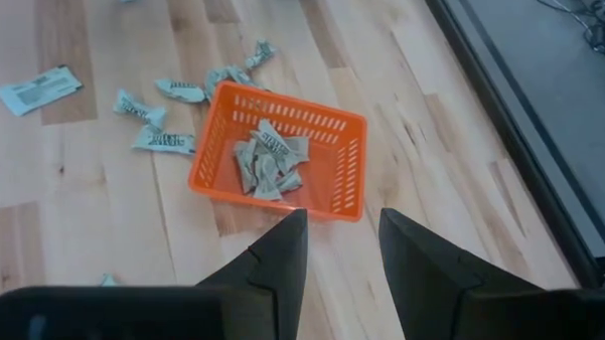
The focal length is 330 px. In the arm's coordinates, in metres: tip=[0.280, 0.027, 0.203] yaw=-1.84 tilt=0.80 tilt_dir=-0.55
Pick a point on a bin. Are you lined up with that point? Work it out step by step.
Bin: pixel (282, 103)
Going straight down, the gripper lands at: (261, 274)
Offset right in the image ≈ 0.005 m
Offset up in the image ≈ 0.159 m
Image right, in the arm's axes = (cos(yaw), sin(yaw)) = (cos(-1.84), sin(-1.84)) = (-0.266, -0.964)
Image up, in the arm's axes = (-sin(yaw), cos(yaw)) = (0.964, -0.266)
Move = offset right * image right + offset up * image up = 0.005 * (-0.266, -0.964) + 0.159 * (0.964, -0.266) = (0.152, -0.047) m
Target = tip + move = (0.280, 0.027) + (0.152, -0.047) = (0.432, -0.020) m
Length of the move = sqrt(0.152^2 + (-0.047)^2) = 0.159 m
Lined up (within 0.02 m)? 0.159 >= 0.02, so no
